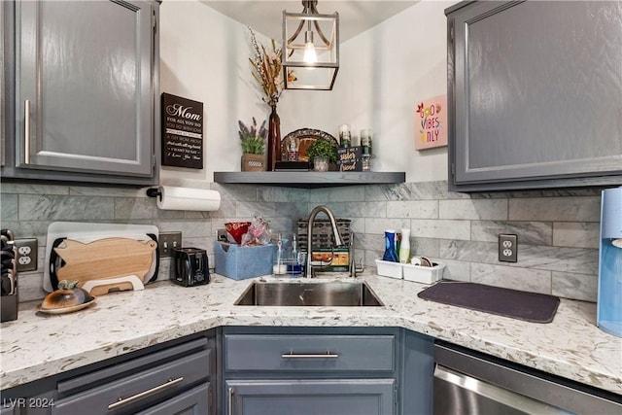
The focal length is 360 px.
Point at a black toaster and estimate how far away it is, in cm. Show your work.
Position in the image: (190, 266)
Opposite edges: (174, 248), (203, 283)
Span in pixels = sqrt((203 - 174)^2 + (283 - 248)^2) = 45 px
Actual span: about 17.5 cm
Depth = focal length * actual span / span in pixels = 360 * 17.5 / 45 = 140.0 cm
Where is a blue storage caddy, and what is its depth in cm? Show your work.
Position in the image: (243, 259)
Opposite edges: (214, 259), (273, 260)
Span in pixels = sqrt((273 - 214)^2 + (260 - 259)^2) = 59 px
Actual span: about 24.7 cm
Depth = focal length * actual span / span in pixels = 360 * 24.7 / 59 = 150.7 cm
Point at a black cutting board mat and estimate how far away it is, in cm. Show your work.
Position in the image: (494, 300)
Opposite edges: (419, 293), (556, 310)
Span in pixels = sqrt((556 - 419)^2 + (310 - 293)^2) = 138 px
Actual span: about 45.1 cm
Depth = focal length * actual span / span in pixels = 360 * 45.1 / 138 = 117.7 cm
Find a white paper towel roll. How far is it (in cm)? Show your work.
Position in the image: (188, 198)
Opposite edges: (157, 197), (220, 200)
Span in pixels = sqrt((220 - 157)^2 + (200 - 197)^2) = 63 px
Actual span: about 24.5 cm
Depth = focal length * actual span / span in pixels = 360 * 24.5 / 63 = 140.0 cm
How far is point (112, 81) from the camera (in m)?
1.152
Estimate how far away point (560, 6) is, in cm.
103.7
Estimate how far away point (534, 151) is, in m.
1.081
